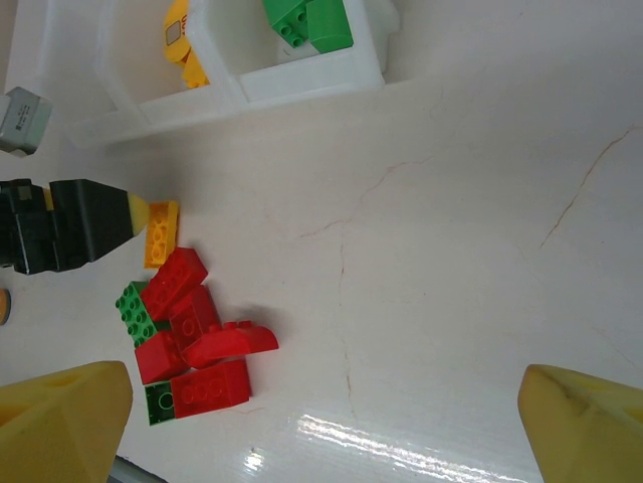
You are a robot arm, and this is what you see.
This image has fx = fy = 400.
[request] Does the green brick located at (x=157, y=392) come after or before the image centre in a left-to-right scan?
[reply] before
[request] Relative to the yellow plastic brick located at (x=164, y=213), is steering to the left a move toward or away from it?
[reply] toward
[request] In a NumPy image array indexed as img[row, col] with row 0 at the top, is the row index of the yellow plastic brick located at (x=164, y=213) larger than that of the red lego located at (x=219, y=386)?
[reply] no
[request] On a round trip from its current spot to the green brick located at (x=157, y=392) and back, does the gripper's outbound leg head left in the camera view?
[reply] yes
